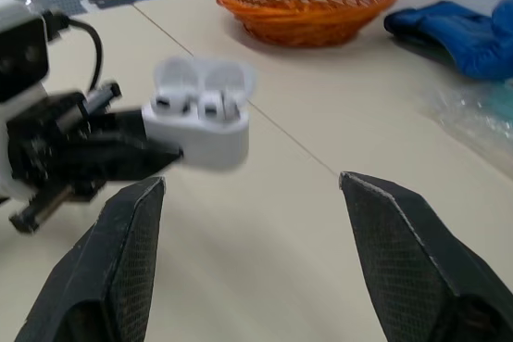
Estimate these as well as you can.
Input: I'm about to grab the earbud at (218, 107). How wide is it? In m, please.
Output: About 0.019 meters.
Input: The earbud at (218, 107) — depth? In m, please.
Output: About 0.169 meters.
